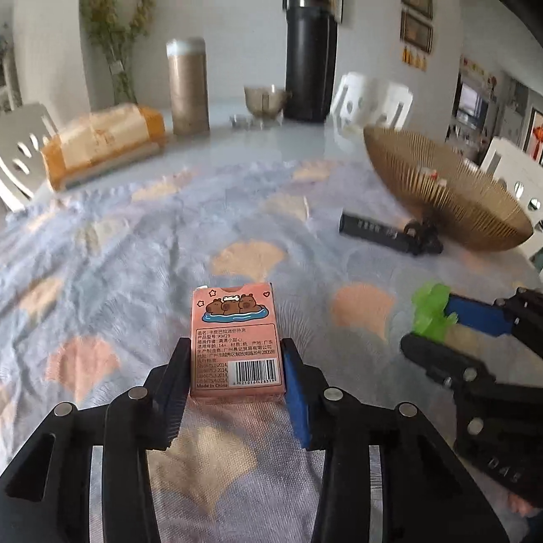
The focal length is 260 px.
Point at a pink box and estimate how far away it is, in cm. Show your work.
Location: (236, 338)
Opposite edges: (192, 342), (279, 339)
Apparent size = √((279 - 192)² + (342 - 339)²) = 87 px
True size ≈ 3.8 cm
Distance from the camera = focal length · true size / apparent size = 260 · 3.8 / 87 = 11.4 cm
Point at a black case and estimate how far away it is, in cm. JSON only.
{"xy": [369, 227], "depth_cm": 20.6}
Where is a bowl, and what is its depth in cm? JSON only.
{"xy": [445, 200], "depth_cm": 15.8}
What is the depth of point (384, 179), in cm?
22.9
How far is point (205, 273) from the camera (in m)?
0.183
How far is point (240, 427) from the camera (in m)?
0.112
